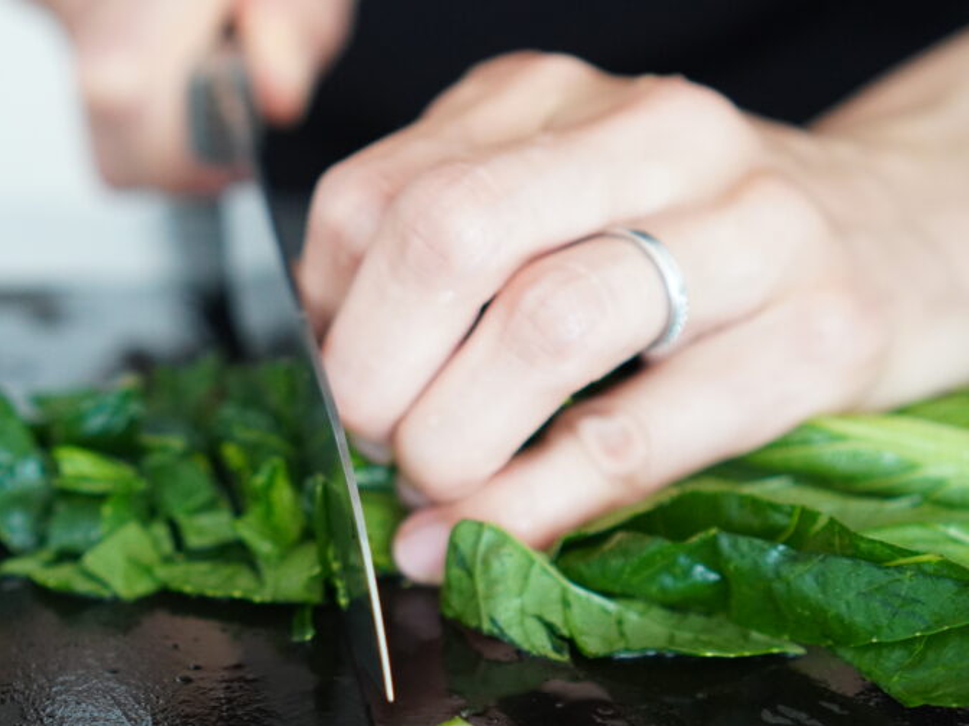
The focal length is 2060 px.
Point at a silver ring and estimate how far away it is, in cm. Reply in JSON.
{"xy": [667, 285], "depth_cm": 31.7}
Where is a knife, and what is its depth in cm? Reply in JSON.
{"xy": [286, 331], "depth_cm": 38.0}
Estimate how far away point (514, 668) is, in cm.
30.6
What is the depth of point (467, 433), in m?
0.316
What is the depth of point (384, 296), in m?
0.315
